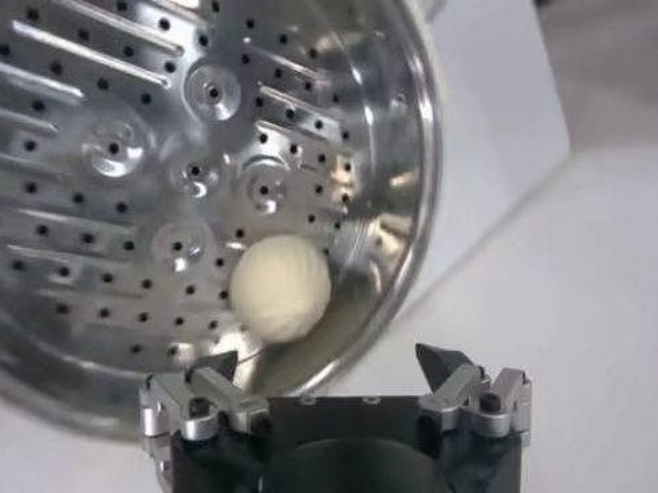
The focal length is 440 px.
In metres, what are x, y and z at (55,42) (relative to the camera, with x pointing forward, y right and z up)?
(0.238, -0.152, 0.113)

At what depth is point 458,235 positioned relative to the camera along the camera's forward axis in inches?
24.50

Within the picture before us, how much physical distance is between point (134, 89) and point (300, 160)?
0.388 feet

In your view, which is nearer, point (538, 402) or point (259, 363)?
point (259, 363)

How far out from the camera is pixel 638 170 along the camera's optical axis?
625 mm

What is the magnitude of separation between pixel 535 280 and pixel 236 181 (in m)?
0.414

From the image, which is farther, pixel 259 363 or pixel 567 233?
pixel 567 233

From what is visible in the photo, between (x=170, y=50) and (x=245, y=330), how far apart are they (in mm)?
194

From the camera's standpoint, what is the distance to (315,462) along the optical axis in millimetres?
129

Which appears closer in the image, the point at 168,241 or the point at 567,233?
the point at 168,241

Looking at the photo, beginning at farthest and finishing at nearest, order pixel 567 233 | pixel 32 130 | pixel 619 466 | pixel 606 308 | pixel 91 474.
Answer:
pixel 567 233 > pixel 606 308 > pixel 91 474 > pixel 619 466 > pixel 32 130

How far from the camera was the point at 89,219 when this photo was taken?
0.263 meters

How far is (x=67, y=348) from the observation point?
268mm

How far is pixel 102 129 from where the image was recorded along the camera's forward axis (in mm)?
257

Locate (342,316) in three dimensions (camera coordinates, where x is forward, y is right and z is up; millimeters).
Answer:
(322, 9, -51)

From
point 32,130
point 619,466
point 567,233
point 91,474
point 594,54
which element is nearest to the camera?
point 32,130

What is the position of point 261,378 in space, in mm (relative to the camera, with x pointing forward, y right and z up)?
(304, -47, -92)

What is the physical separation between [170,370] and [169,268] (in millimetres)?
74

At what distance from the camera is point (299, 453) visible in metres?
0.133

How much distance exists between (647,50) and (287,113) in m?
0.918

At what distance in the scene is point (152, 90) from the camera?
26.7cm

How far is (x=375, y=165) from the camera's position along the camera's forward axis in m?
0.341

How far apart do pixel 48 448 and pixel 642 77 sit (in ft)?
3.473
